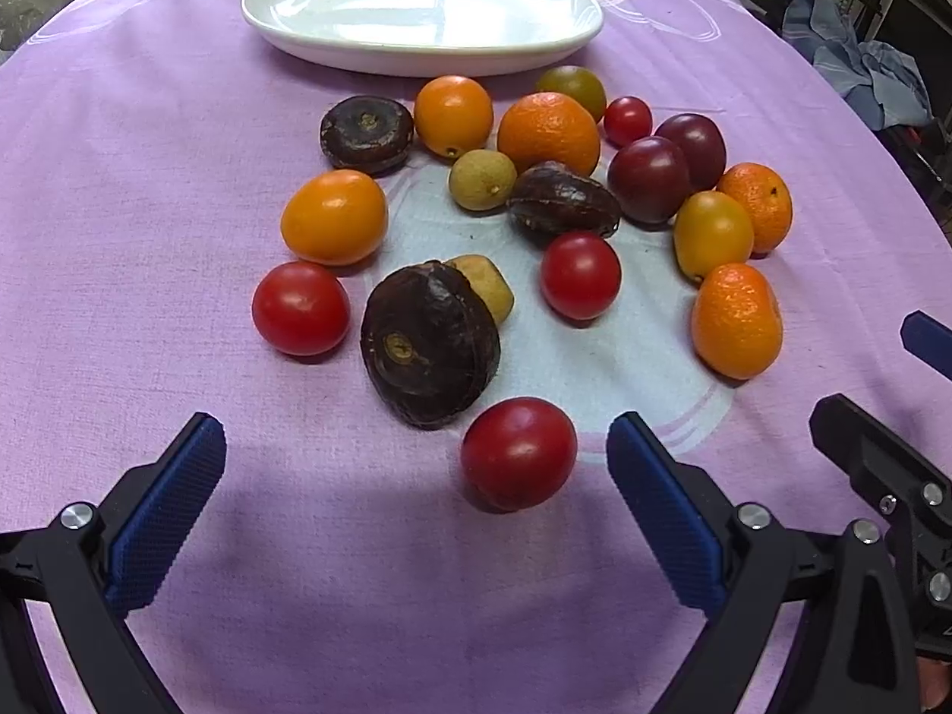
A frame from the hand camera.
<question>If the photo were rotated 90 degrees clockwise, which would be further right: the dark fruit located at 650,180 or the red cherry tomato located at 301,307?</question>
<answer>The dark fruit</answer>
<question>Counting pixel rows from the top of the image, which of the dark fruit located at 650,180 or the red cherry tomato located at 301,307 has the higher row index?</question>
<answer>The red cherry tomato</answer>
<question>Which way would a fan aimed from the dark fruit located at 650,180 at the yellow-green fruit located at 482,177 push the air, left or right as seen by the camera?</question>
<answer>Left</answer>
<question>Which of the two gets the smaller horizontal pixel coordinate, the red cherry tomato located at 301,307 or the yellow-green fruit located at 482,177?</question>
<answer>The red cherry tomato</answer>
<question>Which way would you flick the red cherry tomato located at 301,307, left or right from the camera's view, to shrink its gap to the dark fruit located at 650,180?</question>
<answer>Right</answer>
